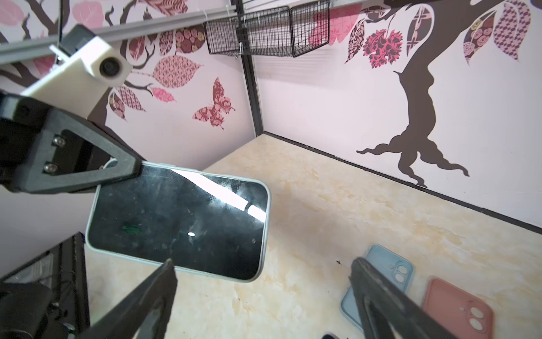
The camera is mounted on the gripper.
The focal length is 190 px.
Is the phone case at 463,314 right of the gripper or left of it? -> right
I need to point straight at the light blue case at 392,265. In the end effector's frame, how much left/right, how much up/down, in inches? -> right 9.5 inches / down 9.2 inches
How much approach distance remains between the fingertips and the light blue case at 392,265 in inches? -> about 7.1 inches
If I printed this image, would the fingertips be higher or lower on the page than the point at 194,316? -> higher
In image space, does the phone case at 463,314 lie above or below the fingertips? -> below
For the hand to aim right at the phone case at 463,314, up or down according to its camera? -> down
